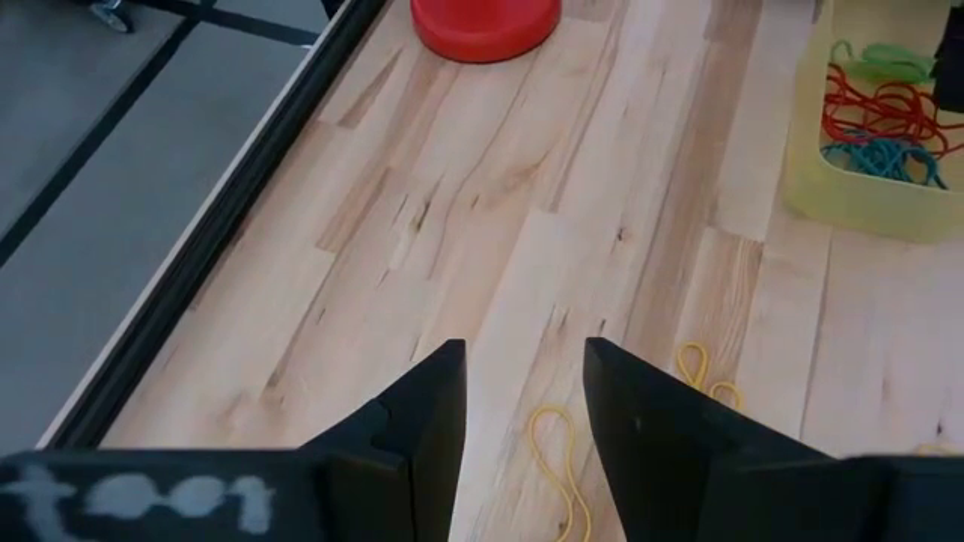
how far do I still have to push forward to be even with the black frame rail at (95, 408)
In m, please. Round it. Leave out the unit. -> 0.20
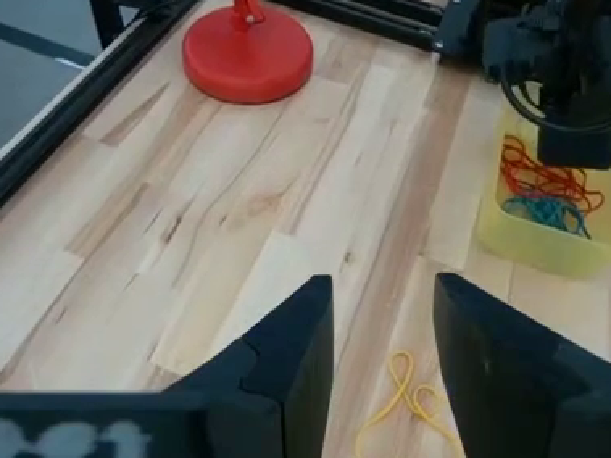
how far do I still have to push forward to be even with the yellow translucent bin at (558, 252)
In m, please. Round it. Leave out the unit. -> 0.32
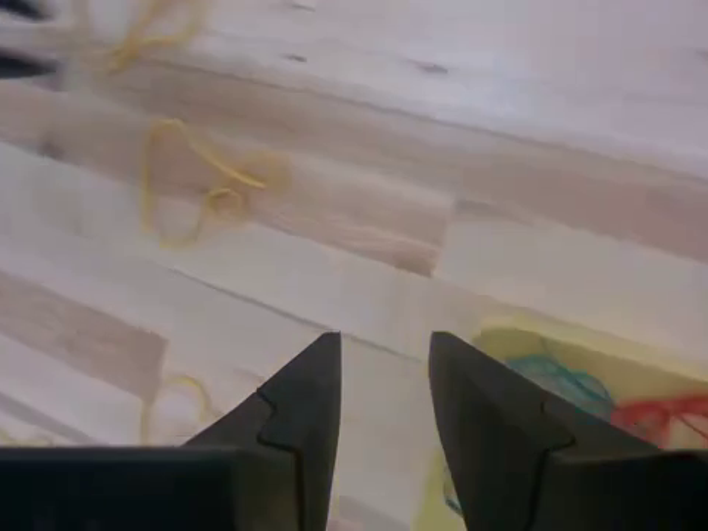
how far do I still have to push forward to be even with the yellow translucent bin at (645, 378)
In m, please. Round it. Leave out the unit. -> 0.10
